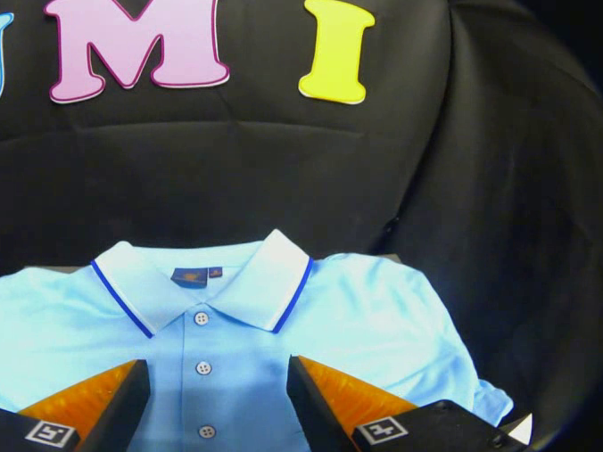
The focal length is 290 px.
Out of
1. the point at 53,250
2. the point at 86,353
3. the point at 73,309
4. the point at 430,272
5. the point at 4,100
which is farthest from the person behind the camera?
the point at 430,272

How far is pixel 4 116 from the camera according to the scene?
1.027ft

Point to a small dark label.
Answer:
(192, 275)

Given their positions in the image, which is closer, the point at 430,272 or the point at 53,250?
the point at 53,250

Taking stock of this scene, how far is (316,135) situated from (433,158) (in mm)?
332

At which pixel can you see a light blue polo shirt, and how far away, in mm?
[214, 356], 142 mm

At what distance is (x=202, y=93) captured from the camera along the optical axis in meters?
0.48

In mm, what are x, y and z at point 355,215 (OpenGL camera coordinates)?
(149, 34, -788)

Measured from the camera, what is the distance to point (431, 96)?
2.085 ft

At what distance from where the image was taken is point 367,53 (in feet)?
1.72

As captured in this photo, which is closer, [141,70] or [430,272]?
[141,70]

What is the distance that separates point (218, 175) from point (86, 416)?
59.2cm

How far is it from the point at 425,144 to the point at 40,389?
2.858ft

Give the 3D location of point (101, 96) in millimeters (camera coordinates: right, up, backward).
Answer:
(-353, 297, -408)

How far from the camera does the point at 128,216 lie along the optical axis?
585mm

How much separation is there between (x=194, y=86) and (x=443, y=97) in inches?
24.33

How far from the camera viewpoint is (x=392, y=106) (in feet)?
2.04

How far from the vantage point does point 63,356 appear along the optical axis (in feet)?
0.37

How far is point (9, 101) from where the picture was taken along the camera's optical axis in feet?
0.99
